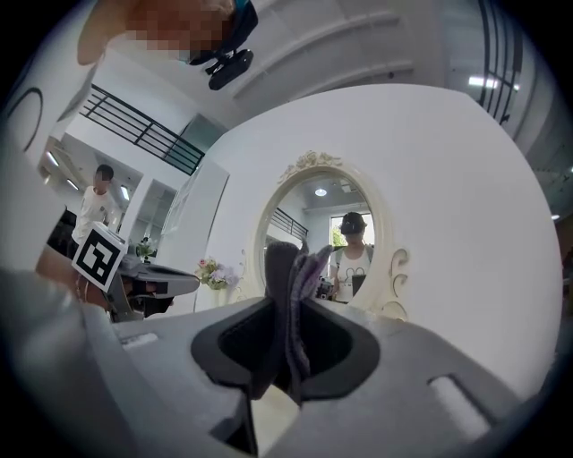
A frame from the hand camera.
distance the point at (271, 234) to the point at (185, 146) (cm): 399
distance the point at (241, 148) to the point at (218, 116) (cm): 358
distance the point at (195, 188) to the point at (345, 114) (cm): 114
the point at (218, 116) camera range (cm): 316
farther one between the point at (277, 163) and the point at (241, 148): point at (241, 148)
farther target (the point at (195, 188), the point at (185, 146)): point at (185, 146)
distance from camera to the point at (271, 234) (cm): 62
